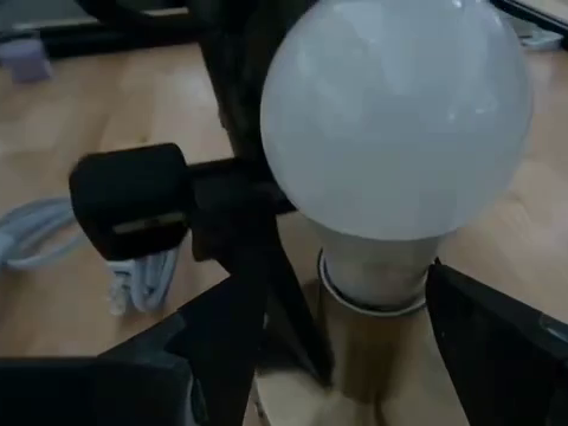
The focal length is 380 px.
| depth to the spot at (50, 297) (cm) | 22.2 |
| line length the spot at (391, 352) to the spot at (277, 279) (cm) | 5.0 |
| depth of the spot at (148, 193) (cm) | 13.4 |
| straight-line distance the spot at (531, 27) to the spot at (50, 297) (cm) | 57.3 |
| farther from camera (the spot at (537, 316) vs the spot at (277, 279)) | spot at (277, 279) |
| estimated 3D distance, the spot at (537, 316) to the spot at (510, 217) (cm) | 19.7 |
| camera range to the spot at (391, 352) (cm) | 13.2 |
